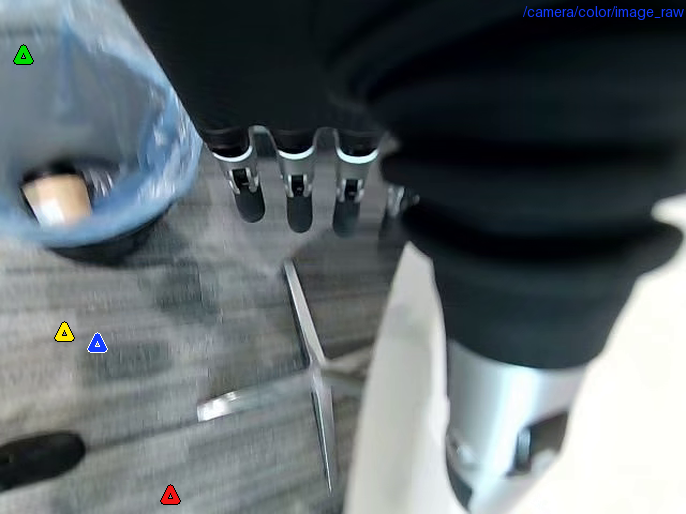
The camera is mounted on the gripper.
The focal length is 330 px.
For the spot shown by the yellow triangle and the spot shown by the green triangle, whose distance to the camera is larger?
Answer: Between the spot shown by the green triangle and the spot shown by the yellow triangle, the one that lies farther from the camera is the spot shown by the yellow triangle.
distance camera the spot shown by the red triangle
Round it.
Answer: The spot shown by the red triangle is at a depth of 0.53 meters.
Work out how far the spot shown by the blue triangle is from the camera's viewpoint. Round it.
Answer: The z-distance from the camera to the spot shown by the blue triangle is 0.50 meters.
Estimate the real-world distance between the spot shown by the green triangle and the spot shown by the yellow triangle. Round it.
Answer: The distance from the spot shown by the green triangle to the spot shown by the yellow triangle is 0.36 meters.
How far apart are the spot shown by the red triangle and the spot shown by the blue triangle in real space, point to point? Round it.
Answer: The direct distance between the spot shown by the red triangle and the spot shown by the blue triangle works out to 0.26 meters.
